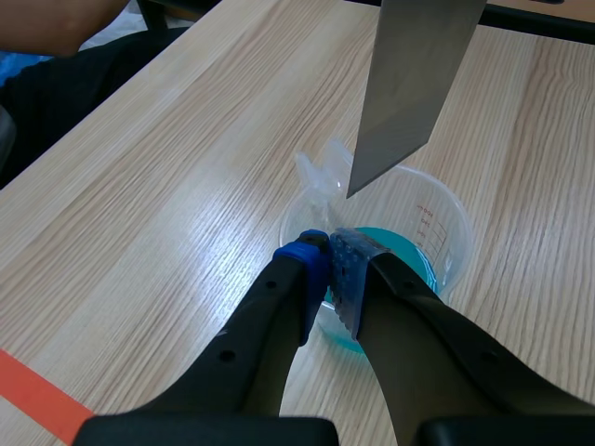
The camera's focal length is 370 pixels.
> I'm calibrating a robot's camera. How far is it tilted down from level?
Approximately 56 degrees
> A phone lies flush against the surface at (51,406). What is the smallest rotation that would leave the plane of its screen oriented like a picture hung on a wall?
Approximately 90 degrees
